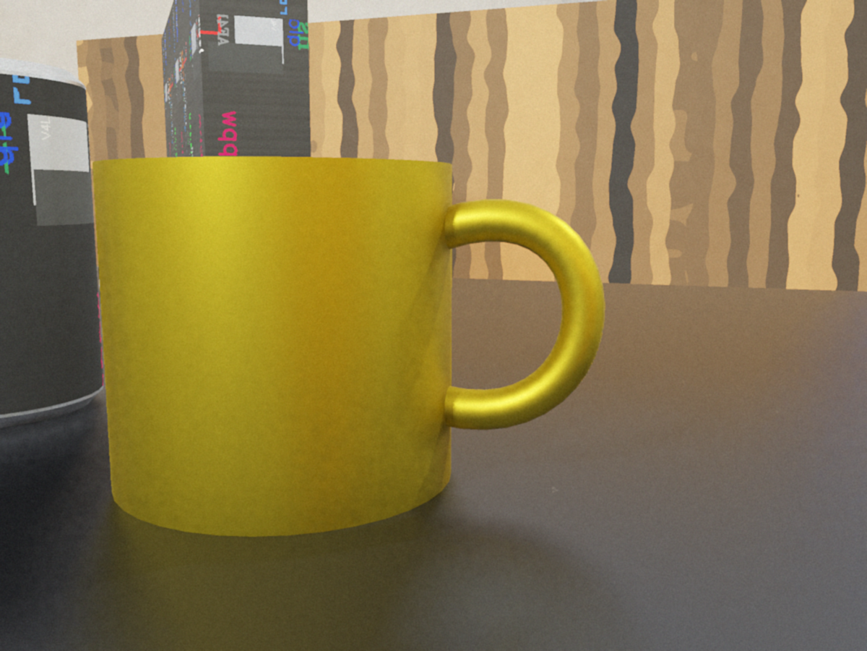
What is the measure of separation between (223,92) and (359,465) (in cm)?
28.8

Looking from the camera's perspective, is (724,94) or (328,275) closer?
(328,275)

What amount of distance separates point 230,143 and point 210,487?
27.9 cm

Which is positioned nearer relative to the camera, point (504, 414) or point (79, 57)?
point (504, 414)

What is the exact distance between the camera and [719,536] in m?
0.18

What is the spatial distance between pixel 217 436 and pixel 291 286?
3.5cm

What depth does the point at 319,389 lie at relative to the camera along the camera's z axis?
175 millimetres

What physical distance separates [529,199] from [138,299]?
2.959ft

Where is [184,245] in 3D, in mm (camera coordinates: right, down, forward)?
(-50, -16, 170)

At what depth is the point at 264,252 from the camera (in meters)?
0.17

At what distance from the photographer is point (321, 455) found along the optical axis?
0.18 m

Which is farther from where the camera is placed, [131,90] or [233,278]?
[131,90]

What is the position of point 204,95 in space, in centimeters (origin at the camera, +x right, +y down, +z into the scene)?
(-11.1, -11.2, 41.3)

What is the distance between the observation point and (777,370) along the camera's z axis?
0.35m

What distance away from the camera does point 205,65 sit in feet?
1.35

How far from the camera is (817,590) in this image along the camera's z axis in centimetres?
15.3

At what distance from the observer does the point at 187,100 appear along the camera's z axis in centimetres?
49.2
